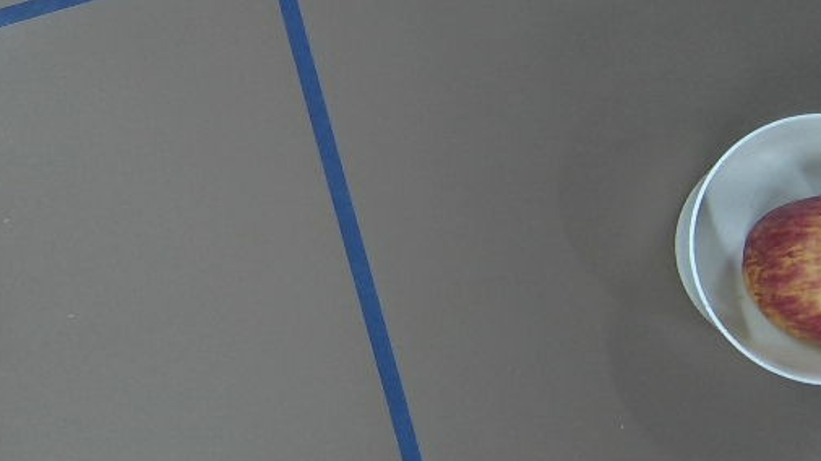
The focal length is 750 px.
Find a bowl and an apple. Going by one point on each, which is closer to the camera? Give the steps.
Bowl: pixel (779, 166), depth: about 37.3 cm
Apple: pixel (787, 257), depth: about 32.3 cm
Depths: 32.3 < 37.3
Answer: apple
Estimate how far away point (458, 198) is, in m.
0.388
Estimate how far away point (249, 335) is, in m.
0.392
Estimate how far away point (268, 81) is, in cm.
39.8
